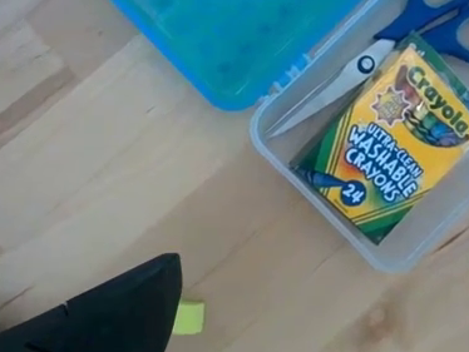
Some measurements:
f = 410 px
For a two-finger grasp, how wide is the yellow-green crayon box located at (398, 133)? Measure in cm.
Looks like 7.2 cm.

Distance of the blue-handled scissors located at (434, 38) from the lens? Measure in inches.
10.4 in from the camera.

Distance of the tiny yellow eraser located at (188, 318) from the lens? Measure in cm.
Estimated at 27.2 cm.

